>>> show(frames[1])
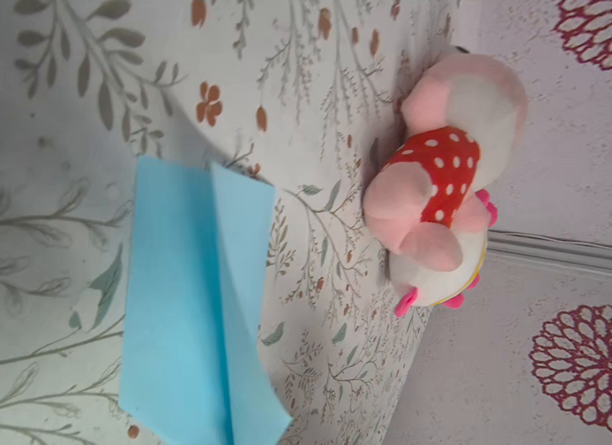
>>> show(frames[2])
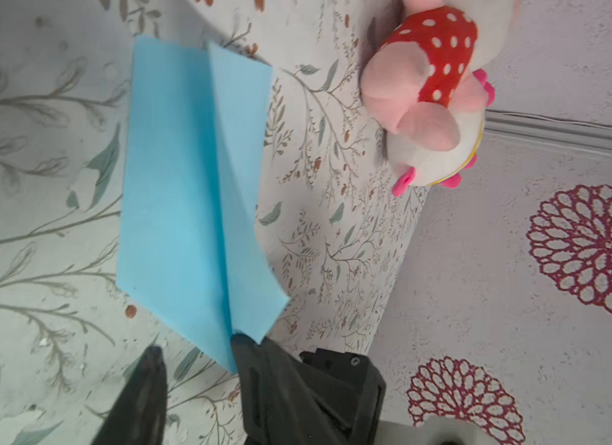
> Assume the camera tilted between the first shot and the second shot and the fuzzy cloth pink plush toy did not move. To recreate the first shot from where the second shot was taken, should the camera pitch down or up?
up
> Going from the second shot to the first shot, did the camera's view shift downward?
no
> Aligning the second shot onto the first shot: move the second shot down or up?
down
